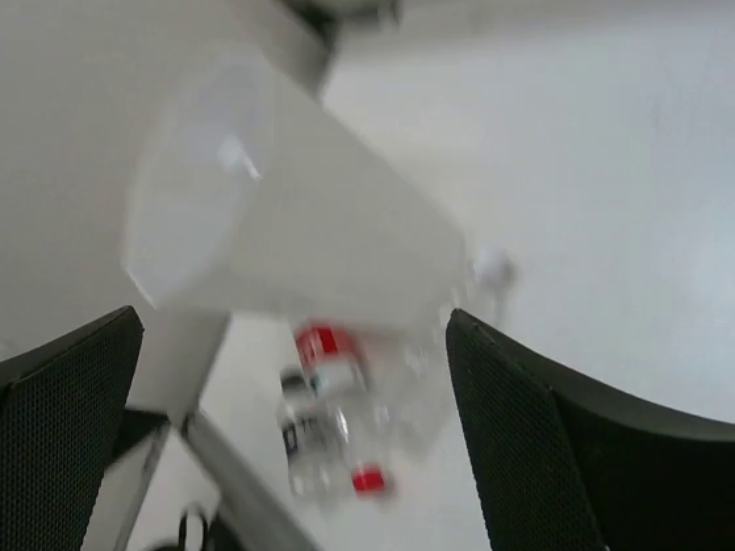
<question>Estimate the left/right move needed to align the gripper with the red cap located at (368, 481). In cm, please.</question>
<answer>right: 5.9 centimeters</answer>
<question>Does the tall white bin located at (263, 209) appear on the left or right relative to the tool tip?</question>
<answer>left</answer>
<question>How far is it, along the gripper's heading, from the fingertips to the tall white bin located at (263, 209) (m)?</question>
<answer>around 0.173 meters</answer>
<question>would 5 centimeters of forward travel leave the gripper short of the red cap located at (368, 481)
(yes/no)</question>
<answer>yes</answer>
